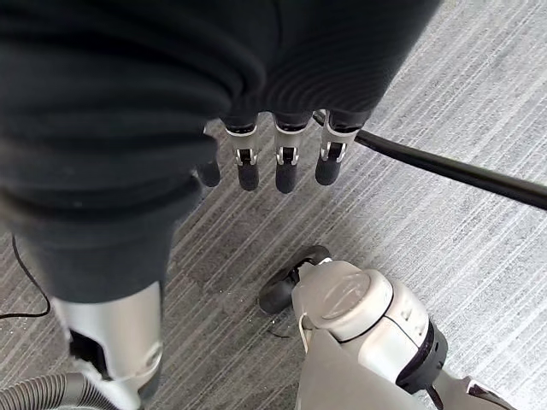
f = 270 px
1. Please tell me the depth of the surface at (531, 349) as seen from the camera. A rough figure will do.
About 0.57m from the camera.
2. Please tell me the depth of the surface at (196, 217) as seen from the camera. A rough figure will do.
About 0.62m from the camera.
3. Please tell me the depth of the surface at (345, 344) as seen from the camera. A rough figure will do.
About 0.23m from the camera.
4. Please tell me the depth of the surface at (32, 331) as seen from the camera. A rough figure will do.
About 0.71m from the camera.
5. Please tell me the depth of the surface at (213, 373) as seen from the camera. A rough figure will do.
About 0.66m from the camera.
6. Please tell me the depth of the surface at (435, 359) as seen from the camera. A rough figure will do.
About 0.26m from the camera.
